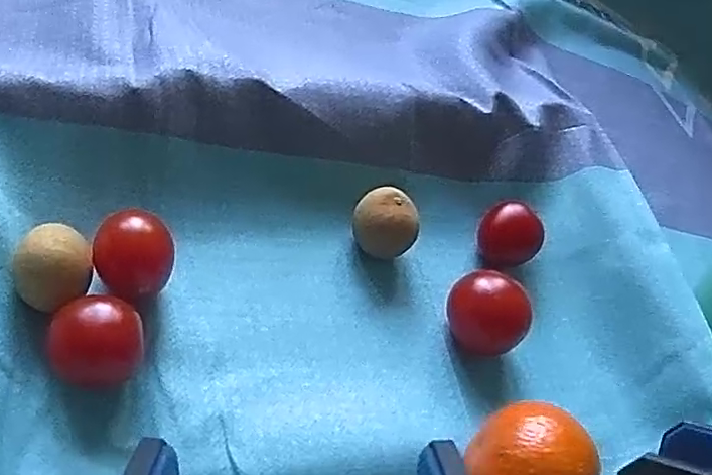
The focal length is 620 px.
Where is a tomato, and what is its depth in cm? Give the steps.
Location: (490, 312)
Endpoints: (489, 270), (489, 355)
Size in the image = 355 - 270 = 85 px
True size ~ 3.1 cm
Distance = focal length * true size / size in the image = 620 * 3.1 / 85 = 22.6 cm
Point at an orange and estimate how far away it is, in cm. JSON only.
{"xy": [530, 458], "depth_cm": 16.7}
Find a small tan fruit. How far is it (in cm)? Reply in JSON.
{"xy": [53, 257], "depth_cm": 17.0}
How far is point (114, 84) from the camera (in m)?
0.203
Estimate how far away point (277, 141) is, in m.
0.232
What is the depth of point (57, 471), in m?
0.158
